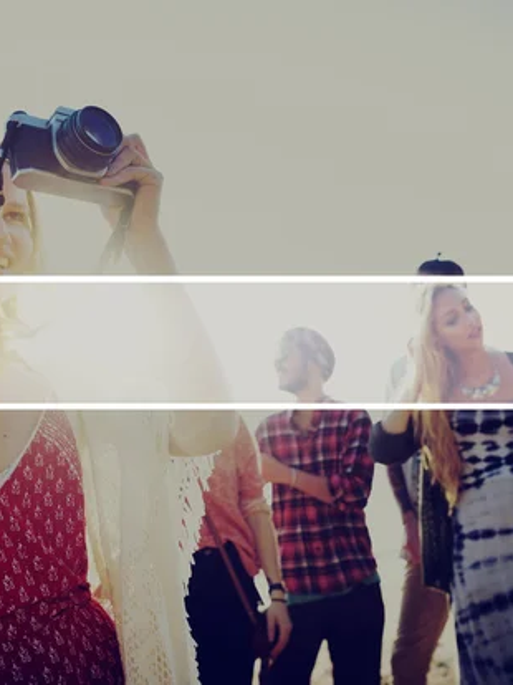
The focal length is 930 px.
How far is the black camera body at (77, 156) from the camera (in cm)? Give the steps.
Endpoints: (5, 155), (117, 155)
Physical size ~ 11.5 cm
Size in the image = 117 - 5 = 112 px
Depth = focal length * physical size / size in the image = 930 * 11.5 / 112 = 95.5 cm
